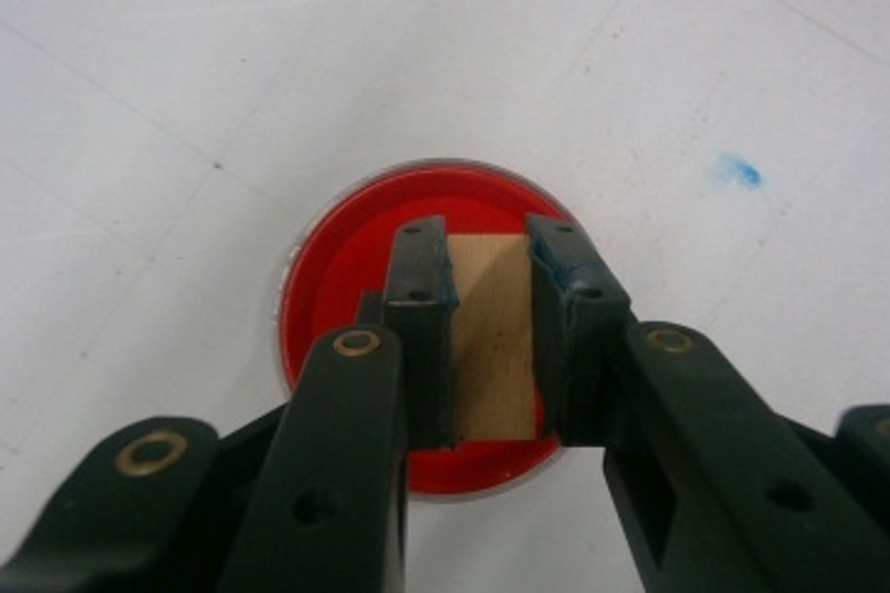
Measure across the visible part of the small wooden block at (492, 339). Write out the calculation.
True size ≈ 3.7 cm
Opposite edges: (488, 236), (497, 441)
Size in the image = √((497 - 488)² + (441 - 236)²) = 205 px
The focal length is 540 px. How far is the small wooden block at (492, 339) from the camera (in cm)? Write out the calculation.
Distance from the camera = focal length · true size / size in the image = 540 · 3.7 / 205 = 9.7 cm
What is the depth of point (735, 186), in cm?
14.0
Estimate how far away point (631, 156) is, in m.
0.141
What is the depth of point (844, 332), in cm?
13.7
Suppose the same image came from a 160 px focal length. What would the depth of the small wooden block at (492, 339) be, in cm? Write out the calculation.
Distance from the camera = focal length · true size / size in the image = 160 · 3.7 / 205 = 2.9 cm
